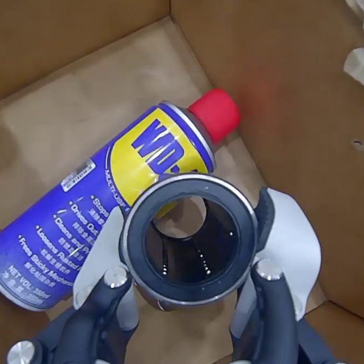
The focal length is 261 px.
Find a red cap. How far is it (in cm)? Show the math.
Location: (214, 113)
Edges: (204, 96), (231, 132)
Span in pixels = √((231 − 204)² + (132 − 96)²) = 45 px
Real span ≈ 3.3 cm
Depth = focal length × real span ÷ span in pixels = 261 × 3.3 ÷ 45 = 19.1 cm
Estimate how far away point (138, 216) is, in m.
0.10
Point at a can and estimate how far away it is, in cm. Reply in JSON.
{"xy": [96, 199], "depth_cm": 15.6}
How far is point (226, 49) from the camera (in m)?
0.17
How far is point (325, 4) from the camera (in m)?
0.09
